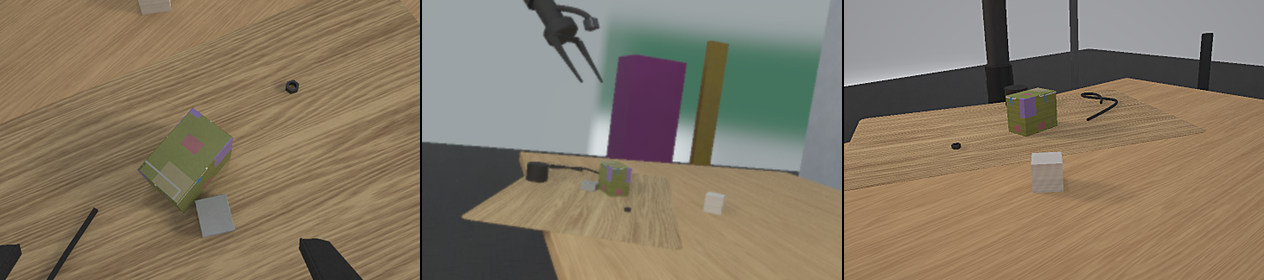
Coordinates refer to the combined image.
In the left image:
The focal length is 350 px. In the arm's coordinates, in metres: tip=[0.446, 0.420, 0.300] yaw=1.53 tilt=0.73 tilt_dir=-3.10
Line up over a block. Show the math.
Block: at (215, 215)
Spot straight below the gripper: (199, 254)
Offset right in the image ≈ 0.017 m
Offset up in the image ≈ 0.035 m
Image right, in the arm's axes = (cos(yaw), sin(yaw)) = (cos(1.53), sin(1.53)) = (0.041, 0.999)
Image up, in the arm's axes = (-sin(yaw), cos(yaw)) = (-0.999, 0.041)
Move = offset right * image right + offset up * image up = 0.017 * (0.041, 0.999) + 0.035 * (-0.999, 0.041) = (-0.034, 0.018) m
Target = tip + move = (0.446, 0.420) + (-0.034, 0.018) = (0.412, 0.438) m
Length of the move = sqrt((-0.034)^2 + 0.018^2) = 0.038 m
Lined up before the move (within 0.02 m)? 0.038 >= 0.02, so no
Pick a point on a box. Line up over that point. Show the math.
Box: at (188, 159)
Spot straight below the gripper: (199, 254)
Offset right in the image ≈ -0.004 m
Offset up in the image ≈ 0.076 m
Image right, in the arm's axes = (cos(yaw), sin(yaw)) = (cos(1.53), sin(1.53)) = (0.041, 0.999)
Image up, in the arm's axes = (-sin(yaw), cos(yaw)) = (-0.999, 0.041)
Move = offset right * image right + offset up * image up = -0.004 * (0.041, 0.999) + 0.076 * (-0.999, 0.041) = (-0.076, -0.001) m
Target = tip + move = (0.446, 0.420) + (-0.076, -0.001) = (0.370, 0.419) m
Length of the move = sqrt((-0.076)^2 + (-0.001)^2) = 0.076 m
Lined up before the move (within 0.02 m)? 0.076 >= 0.02, so no
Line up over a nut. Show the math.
Nut: at (293, 83)
Spot straight below the gripper: (199, 254)
Offset right in the image ≈ 0.110 m
Offset up in the image ≈ 0.176 m
Image right, in the arm's axes = (cos(yaw), sin(yaw)) = (cos(1.53), sin(1.53)) = (0.041, 0.999)
Image up, in the arm's axes = (-sin(yaw), cos(yaw)) = (-0.999, 0.041)
Move = offset right * image right + offset up * image up = 0.110 * (0.041, 0.999) + 0.176 * (-0.999, 0.041) = (-0.171, 0.117) m
Target = tip + move = (0.446, 0.420) + (-0.171, 0.117) = (0.275, 0.537) m
Length of the move = sqrt((-0.171)^2 + 0.117^2) = 0.207 m
Lined up before the move (within 0.02 m)? 0.207 >= 0.02, so no
